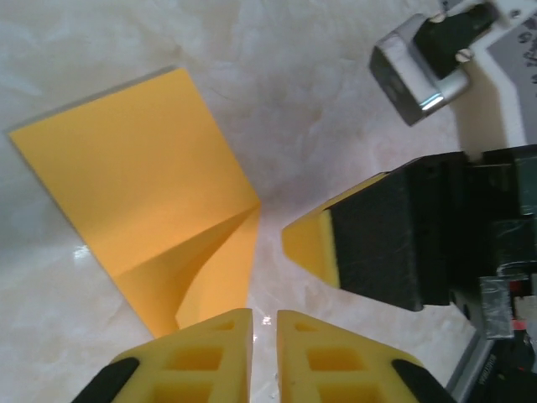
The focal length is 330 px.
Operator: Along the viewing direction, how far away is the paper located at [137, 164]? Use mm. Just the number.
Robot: 184
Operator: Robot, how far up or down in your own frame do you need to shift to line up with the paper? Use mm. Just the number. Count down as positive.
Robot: -11
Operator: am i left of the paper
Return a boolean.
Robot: False
